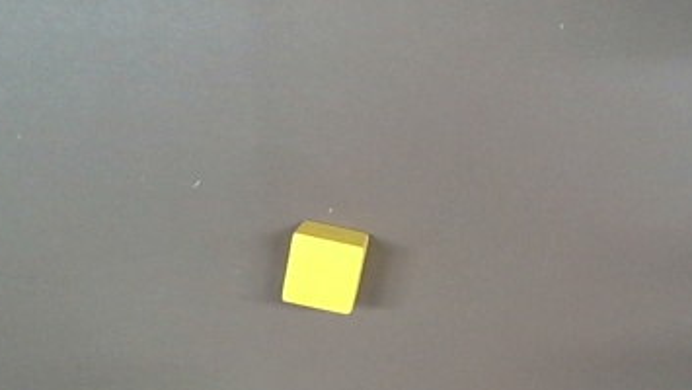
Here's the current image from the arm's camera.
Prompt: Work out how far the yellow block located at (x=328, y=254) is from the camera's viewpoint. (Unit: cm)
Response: Approx. 51.4 cm.

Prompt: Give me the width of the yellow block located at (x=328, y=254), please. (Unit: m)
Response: Approx. 0.050 m.

